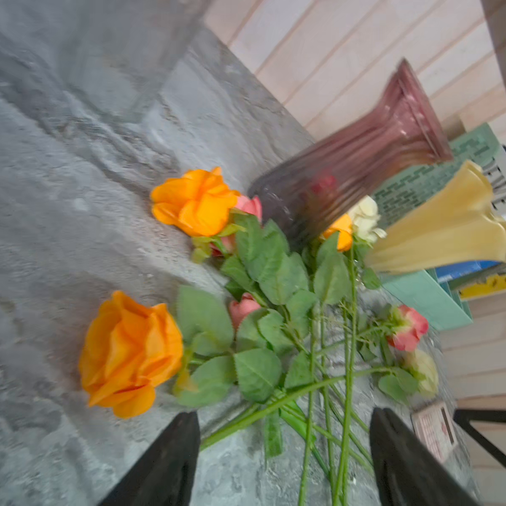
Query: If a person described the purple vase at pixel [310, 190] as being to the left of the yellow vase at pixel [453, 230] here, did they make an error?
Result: No
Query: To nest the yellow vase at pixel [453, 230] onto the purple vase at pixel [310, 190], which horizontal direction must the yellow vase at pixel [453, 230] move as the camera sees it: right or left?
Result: Left
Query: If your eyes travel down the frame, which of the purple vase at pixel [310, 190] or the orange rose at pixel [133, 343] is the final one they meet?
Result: The orange rose
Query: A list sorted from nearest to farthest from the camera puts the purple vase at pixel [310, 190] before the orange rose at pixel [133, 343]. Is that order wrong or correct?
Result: Wrong
